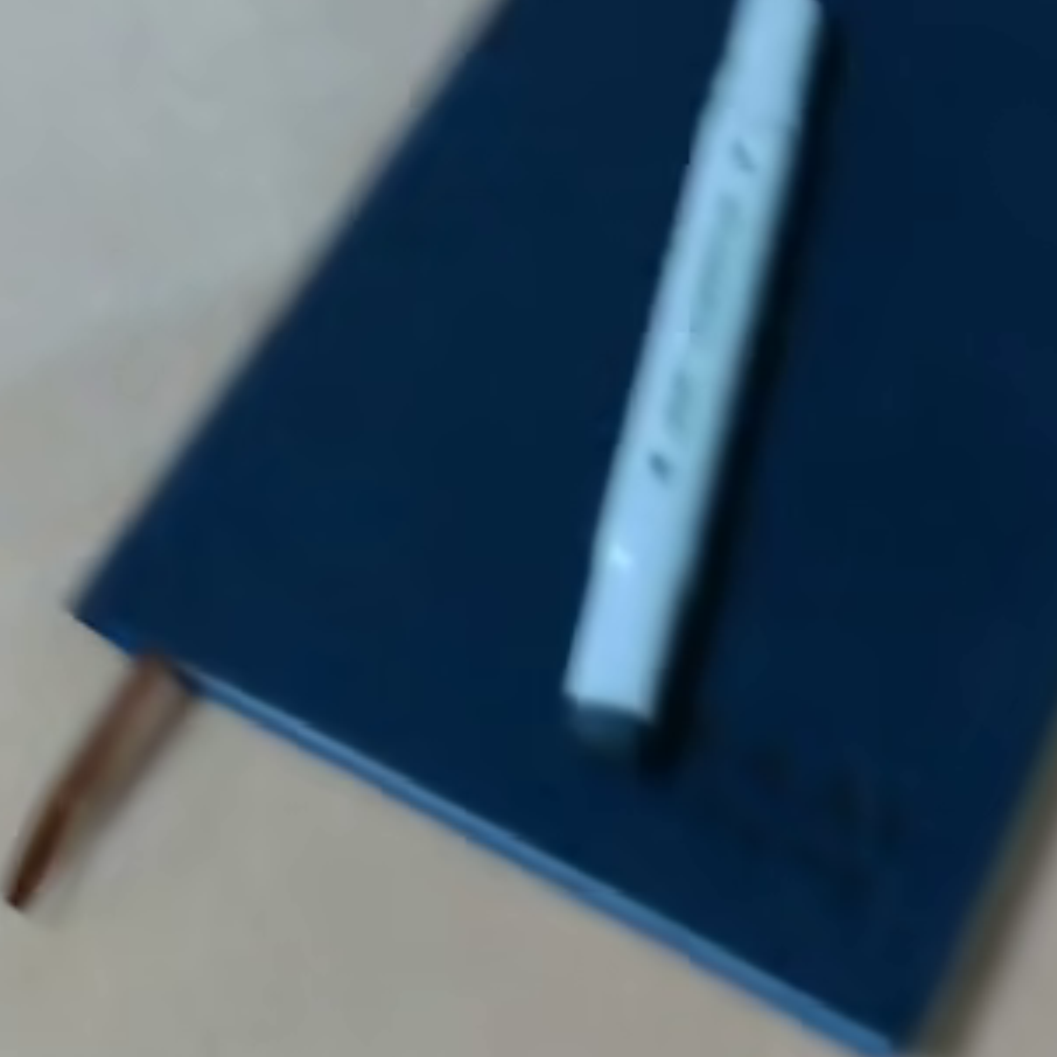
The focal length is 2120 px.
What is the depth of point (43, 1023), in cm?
10.6
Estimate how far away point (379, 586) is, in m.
0.348
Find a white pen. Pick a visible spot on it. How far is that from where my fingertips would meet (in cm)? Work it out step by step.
Where the fingertips would meet: at (767, 918), depth ≈ 12.4 cm
White pen: at (733, 211), depth ≈ 36.2 cm
Ahead = object depth − fingertip depth = 36.2 − 12.4 = 23.8 cm
Right of the fingertips ≈ 0.1 cm
Down from the fingertips ≈ -6.3 cm
Straight-line distance = √(ahead² + right² + down²) = √(23.8² + 0.1² + (-6.3)²) = 24.6 cm
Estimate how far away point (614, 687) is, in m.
0.327
